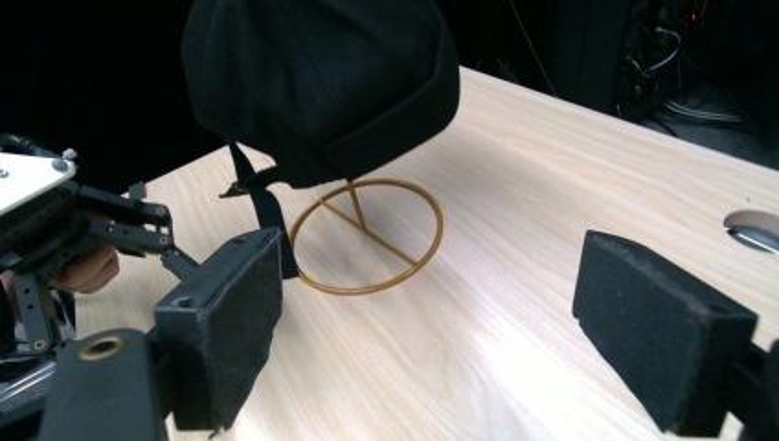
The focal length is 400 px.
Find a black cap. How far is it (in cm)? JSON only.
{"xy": [316, 78], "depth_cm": 21.9}
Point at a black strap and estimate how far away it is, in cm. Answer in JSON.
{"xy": [261, 208], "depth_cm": 29.0}
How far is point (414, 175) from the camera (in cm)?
45.8
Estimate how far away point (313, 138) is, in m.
0.227
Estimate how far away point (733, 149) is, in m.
1.381
